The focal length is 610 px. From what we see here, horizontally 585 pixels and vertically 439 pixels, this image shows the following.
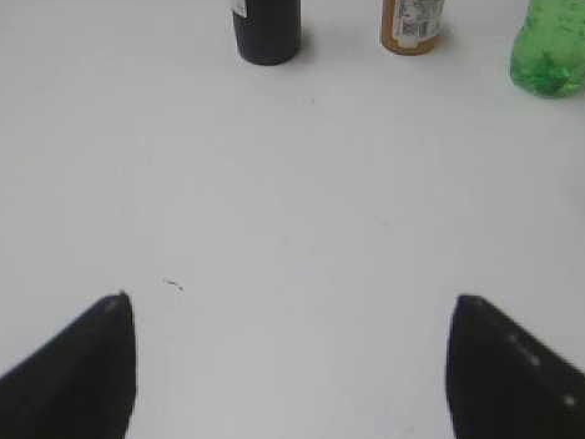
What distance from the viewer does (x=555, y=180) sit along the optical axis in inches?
17.00

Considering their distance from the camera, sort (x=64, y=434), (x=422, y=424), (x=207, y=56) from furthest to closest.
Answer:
(x=207, y=56) → (x=422, y=424) → (x=64, y=434)

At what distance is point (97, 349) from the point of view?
9.9cm

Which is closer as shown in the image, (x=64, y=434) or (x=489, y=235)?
(x=64, y=434)

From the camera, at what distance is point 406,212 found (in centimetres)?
41.9

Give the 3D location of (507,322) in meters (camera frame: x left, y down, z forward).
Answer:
(-0.036, 0.017, 0.107)

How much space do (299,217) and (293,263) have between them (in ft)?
0.128

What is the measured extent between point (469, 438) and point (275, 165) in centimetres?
35.6

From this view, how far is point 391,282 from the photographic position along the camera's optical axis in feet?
1.260

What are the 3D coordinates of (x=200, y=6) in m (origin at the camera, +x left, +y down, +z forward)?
(0.091, -0.211, 0.593)

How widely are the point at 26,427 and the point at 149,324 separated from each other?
0.305 m

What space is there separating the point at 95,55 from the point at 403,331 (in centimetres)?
36.8

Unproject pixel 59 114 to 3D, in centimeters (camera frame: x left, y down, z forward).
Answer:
(19.0, -8.6, 49.3)

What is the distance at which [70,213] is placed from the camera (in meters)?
0.429

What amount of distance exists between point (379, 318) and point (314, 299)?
0.040 metres

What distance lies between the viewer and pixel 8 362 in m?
0.360

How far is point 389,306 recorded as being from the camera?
1.227 ft

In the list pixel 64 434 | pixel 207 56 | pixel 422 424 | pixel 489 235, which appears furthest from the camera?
pixel 207 56

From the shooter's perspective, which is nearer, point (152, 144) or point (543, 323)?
point (543, 323)

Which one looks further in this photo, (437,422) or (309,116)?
(309,116)

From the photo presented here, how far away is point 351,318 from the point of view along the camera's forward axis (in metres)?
0.370

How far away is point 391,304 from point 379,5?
336mm

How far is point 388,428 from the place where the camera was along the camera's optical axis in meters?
0.329
